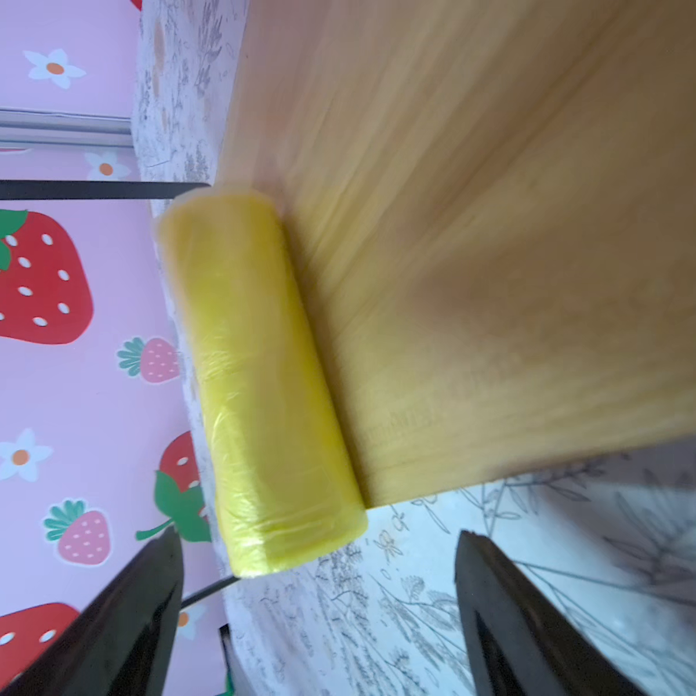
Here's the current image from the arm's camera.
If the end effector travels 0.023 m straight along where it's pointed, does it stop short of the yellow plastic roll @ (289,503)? yes
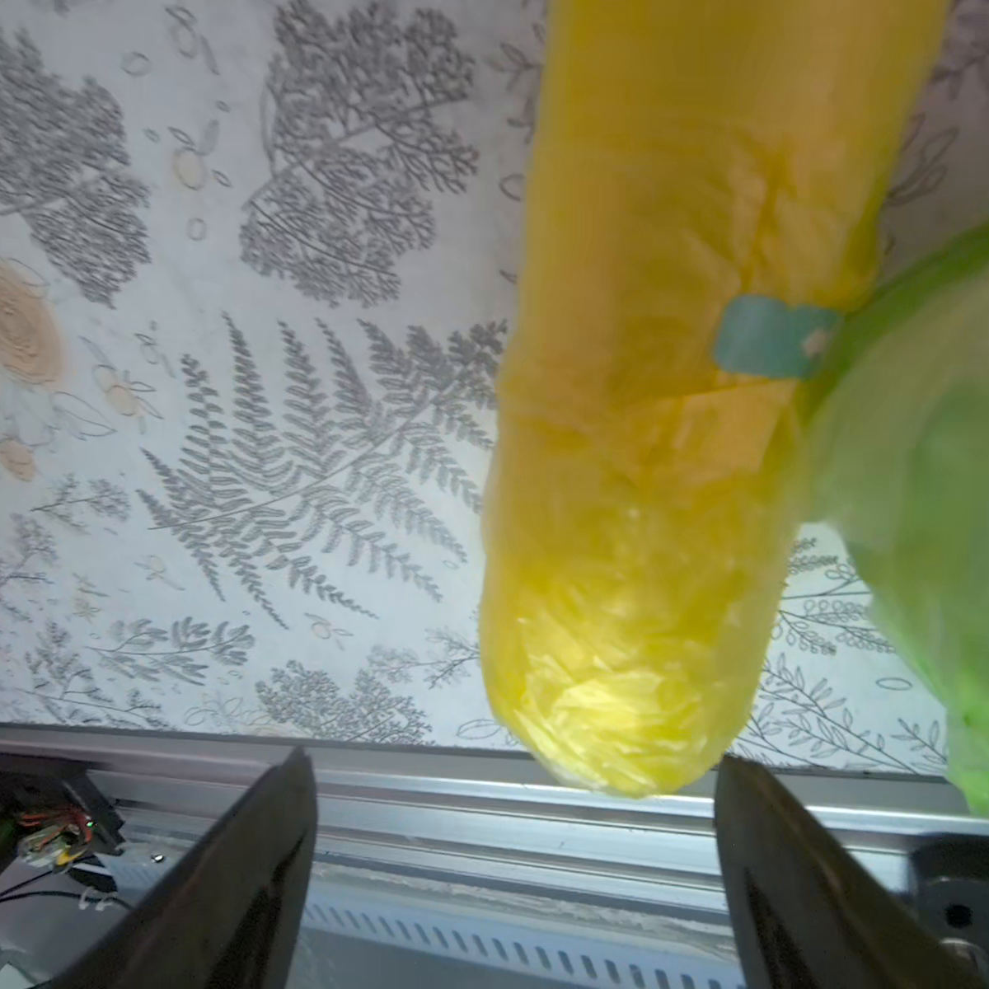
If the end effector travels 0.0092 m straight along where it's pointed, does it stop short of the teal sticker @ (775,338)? yes
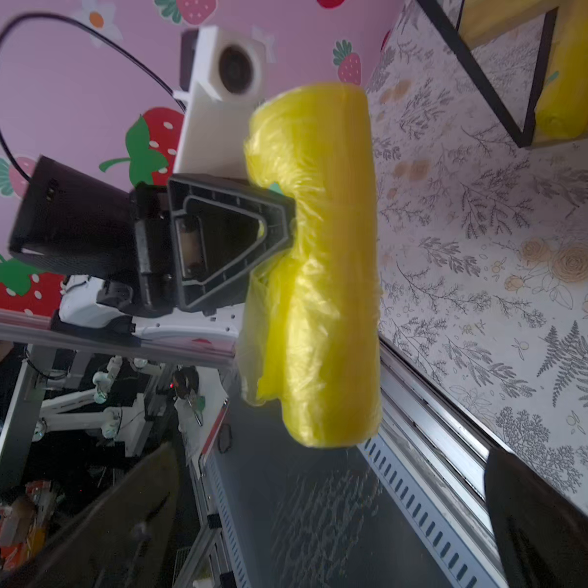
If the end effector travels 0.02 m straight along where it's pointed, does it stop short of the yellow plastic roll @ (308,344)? yes
